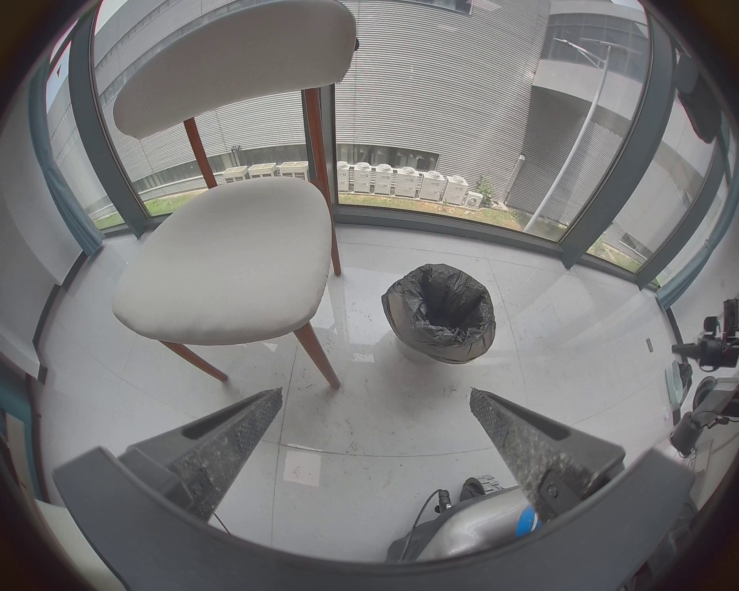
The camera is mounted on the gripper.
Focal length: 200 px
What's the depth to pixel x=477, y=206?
Pixel x=477, y=206 sits about 0.881 m away.

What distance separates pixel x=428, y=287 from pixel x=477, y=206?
approx 0.718 m

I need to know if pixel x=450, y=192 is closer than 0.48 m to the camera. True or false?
False.

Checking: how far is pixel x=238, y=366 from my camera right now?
It's about 0.559 m away.

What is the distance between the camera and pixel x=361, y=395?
0.546 m or so.

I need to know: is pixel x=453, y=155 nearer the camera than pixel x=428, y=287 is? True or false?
False.

